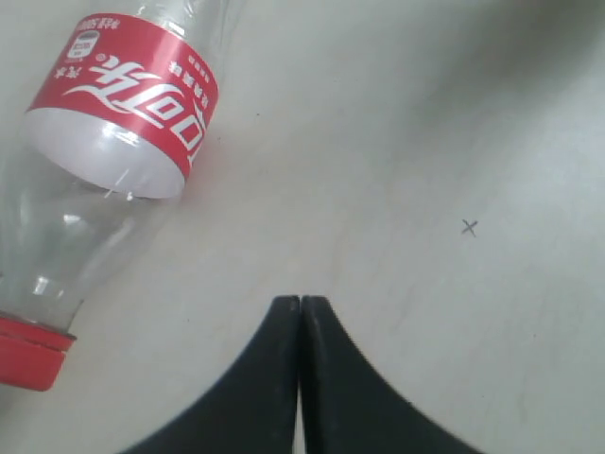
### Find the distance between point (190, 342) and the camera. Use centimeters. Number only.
18.1

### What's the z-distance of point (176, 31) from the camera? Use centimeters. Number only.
17.1

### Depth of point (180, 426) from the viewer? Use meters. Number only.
0.064

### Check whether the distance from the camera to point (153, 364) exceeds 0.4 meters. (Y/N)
N

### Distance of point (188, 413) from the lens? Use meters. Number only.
0.068

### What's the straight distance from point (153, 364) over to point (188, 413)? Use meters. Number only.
0.119

